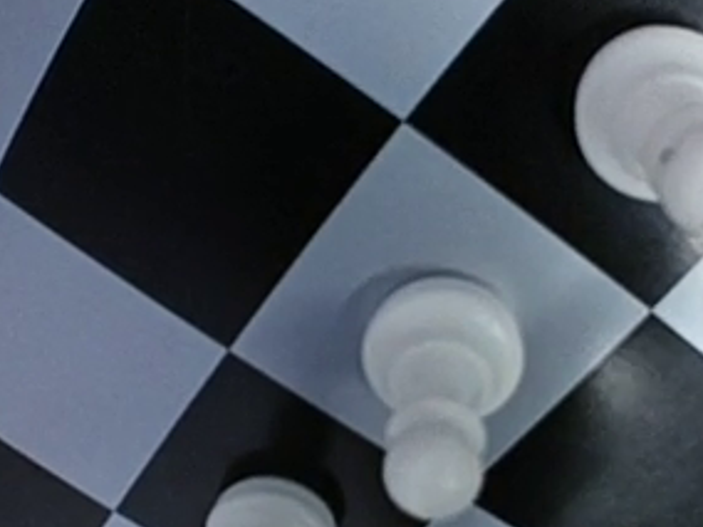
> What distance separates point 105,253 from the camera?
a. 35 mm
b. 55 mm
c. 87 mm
c
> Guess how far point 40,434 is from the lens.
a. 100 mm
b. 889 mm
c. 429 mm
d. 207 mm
a
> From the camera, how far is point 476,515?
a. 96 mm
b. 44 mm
a
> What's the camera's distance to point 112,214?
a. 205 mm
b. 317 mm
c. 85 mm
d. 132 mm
c
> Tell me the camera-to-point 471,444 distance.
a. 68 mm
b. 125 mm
a
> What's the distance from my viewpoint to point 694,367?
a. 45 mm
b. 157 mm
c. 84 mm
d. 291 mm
c
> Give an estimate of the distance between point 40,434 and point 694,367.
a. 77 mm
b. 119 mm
a
